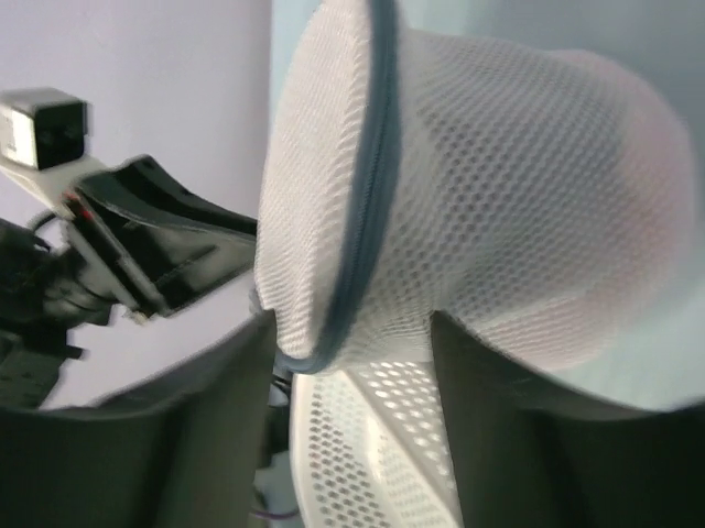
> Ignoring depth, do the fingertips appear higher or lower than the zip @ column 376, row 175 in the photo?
lower
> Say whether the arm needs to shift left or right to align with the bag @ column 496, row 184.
right
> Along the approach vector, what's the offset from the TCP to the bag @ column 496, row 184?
2.0 centimeters
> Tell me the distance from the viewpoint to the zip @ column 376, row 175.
11.8 centimeters
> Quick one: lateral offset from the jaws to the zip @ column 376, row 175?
right by 0.8 centimeters
